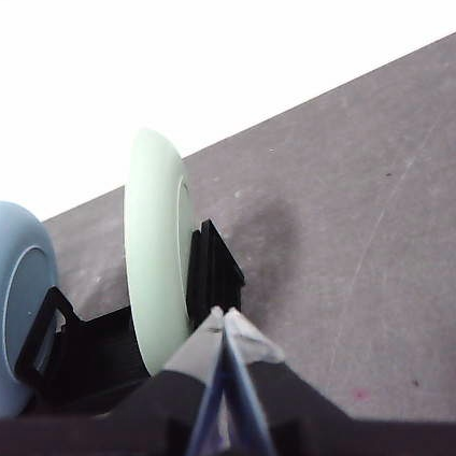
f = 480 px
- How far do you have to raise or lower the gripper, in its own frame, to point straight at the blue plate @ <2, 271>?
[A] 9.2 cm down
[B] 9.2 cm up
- A
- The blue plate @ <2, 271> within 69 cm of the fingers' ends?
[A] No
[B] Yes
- B
